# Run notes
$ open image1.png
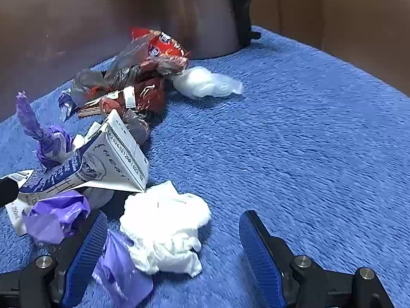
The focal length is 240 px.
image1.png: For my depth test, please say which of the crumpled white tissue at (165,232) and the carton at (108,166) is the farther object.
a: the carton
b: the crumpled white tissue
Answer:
a
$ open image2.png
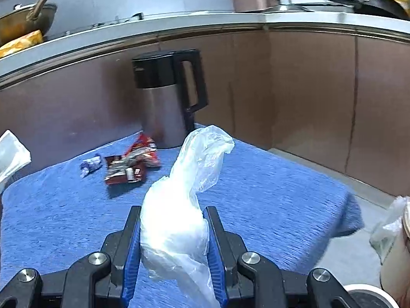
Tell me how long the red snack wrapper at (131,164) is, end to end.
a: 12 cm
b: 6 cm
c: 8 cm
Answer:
c
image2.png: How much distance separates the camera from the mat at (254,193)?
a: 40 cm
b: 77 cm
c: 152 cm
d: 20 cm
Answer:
a
